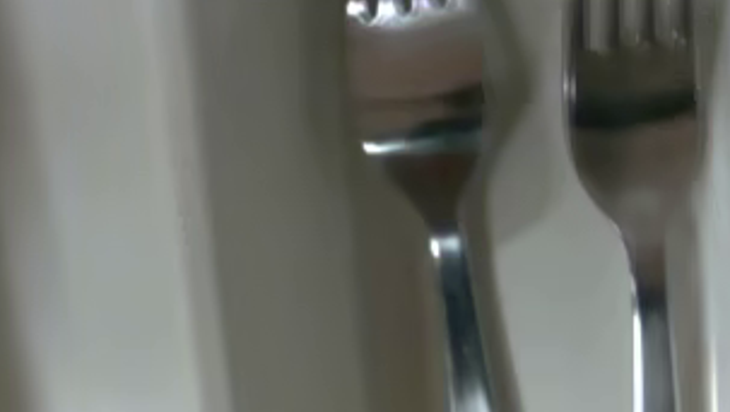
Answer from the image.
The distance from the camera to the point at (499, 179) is 0.162 m.
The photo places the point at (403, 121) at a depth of 0.157 m.
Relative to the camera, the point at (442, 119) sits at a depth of 0.156 m.
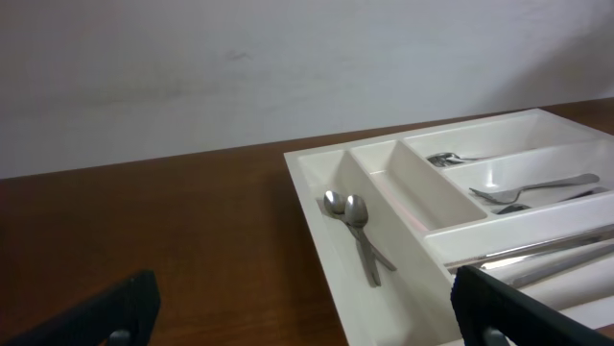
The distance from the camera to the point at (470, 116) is 0.653 m.
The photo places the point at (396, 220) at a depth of 0.320 m.
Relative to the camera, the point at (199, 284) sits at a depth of 0.325 m.
